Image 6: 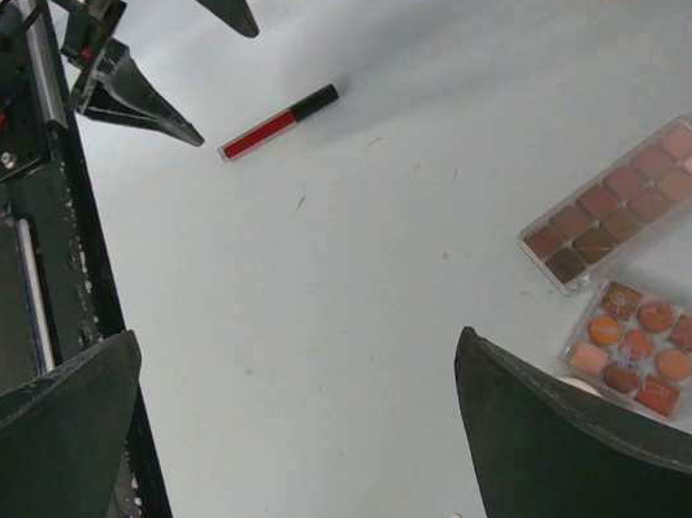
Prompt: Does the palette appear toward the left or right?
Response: Right

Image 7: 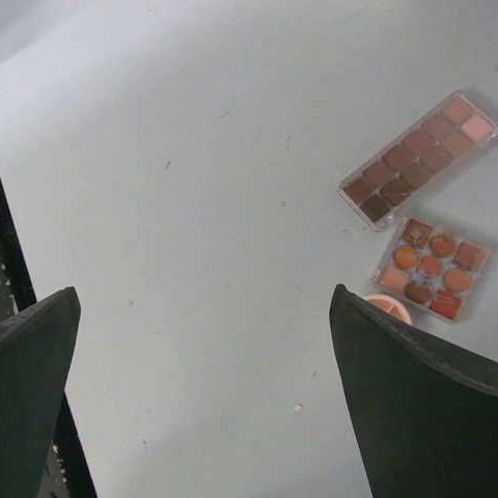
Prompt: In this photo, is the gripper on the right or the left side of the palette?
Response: Left

